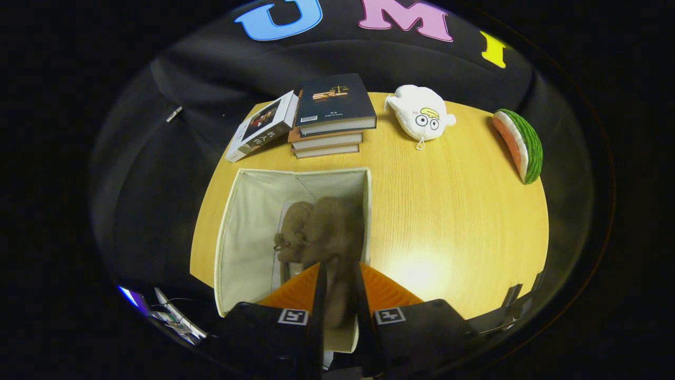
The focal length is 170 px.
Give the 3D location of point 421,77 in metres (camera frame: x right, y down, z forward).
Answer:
(0.313, -0.547, 0.474)

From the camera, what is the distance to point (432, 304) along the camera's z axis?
0.207 feet

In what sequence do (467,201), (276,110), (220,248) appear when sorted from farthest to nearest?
(276,110) > (467,201) > (220,248)

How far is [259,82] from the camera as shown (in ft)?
1.697

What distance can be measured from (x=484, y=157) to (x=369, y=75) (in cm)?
53.4

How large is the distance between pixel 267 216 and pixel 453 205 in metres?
0.396

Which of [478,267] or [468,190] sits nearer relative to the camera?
[478,267]

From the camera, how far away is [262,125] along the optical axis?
396 mm

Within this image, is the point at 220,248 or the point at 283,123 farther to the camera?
the point at 283,123

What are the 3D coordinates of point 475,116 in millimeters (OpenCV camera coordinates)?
(493, -342, 426)

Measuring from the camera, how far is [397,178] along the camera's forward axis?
0.380 m

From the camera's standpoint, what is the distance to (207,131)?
0.683 m

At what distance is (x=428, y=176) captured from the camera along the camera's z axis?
369mm

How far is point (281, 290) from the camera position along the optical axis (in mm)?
95

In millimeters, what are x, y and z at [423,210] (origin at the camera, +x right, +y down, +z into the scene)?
(173, 34, 341)

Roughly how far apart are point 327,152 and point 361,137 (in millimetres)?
101

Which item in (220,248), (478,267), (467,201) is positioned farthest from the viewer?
(467,201)

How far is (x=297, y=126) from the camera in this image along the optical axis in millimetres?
329

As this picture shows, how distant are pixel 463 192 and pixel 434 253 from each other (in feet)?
0.584

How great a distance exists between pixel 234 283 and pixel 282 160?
1.233ft

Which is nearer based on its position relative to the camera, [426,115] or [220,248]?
[220,248]

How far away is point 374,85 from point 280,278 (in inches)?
31.59

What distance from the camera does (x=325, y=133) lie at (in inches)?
13.79
